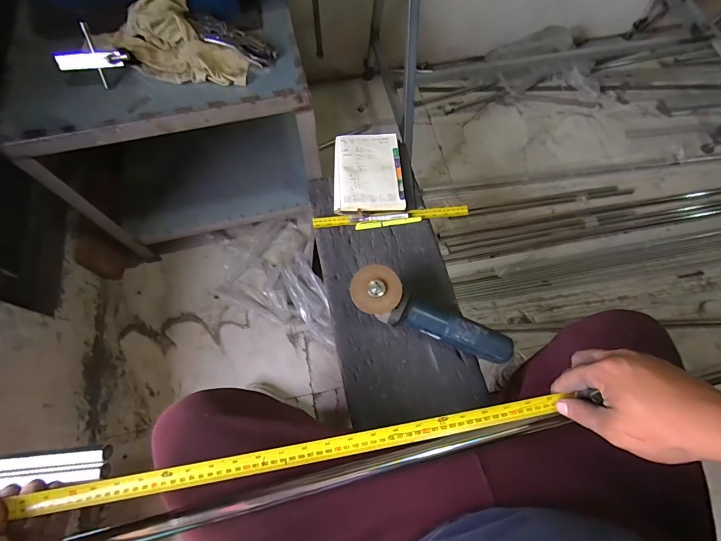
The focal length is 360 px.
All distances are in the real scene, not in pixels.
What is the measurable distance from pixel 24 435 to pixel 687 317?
1.773 metres

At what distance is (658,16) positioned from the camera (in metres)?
1.378

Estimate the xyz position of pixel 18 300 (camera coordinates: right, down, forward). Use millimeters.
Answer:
(-883, 76, 924)

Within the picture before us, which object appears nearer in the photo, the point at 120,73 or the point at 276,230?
the point at 120,73

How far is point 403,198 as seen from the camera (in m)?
0.775

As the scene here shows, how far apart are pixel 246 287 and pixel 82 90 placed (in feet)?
2.048

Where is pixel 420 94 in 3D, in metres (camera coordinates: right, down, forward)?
(0.239, -0.701, 1.428)

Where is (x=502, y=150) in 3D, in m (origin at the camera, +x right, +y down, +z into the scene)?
(0.536, -0.451, 1.350)

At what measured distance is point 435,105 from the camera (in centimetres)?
141.6

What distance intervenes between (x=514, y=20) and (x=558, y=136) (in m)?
0.480

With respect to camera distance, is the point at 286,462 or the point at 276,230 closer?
the point at 286,462

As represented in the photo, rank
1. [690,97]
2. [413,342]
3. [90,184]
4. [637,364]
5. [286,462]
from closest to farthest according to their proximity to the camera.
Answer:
1. [637,364]
2. [286,462]
3. [413,342]
4. [90,184]
5. [690,97]

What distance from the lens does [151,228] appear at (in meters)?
1.079

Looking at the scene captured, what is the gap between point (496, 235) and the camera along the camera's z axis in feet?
3.974

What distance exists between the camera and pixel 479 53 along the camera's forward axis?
4.981ft

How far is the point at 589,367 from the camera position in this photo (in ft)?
1.185

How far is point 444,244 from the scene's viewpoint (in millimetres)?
1188

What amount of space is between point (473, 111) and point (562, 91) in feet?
1.138

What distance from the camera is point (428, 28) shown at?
145.4cm

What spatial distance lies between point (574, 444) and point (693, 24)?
61.05 inches

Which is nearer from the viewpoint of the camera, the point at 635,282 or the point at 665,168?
the point at 635,282

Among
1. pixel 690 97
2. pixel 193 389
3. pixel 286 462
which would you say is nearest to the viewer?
pixel 286 462

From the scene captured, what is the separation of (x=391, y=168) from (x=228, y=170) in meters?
0.639
